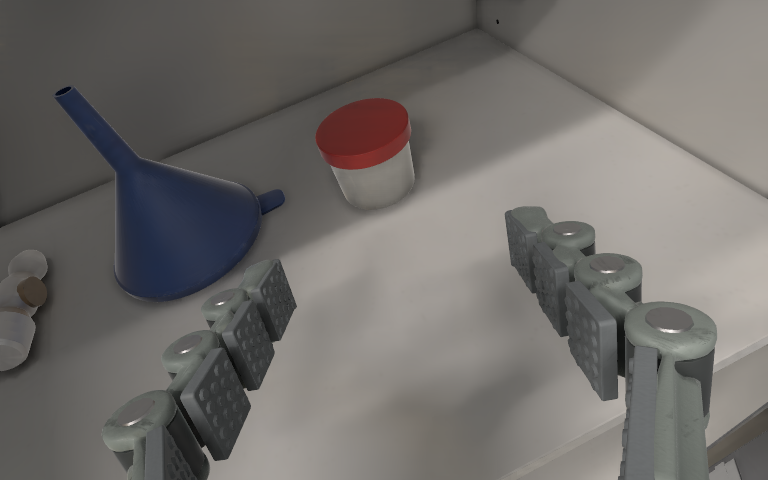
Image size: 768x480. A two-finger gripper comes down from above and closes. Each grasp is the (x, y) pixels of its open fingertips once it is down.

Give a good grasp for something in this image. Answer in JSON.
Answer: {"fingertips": [[314, 179], [429, 143]]}

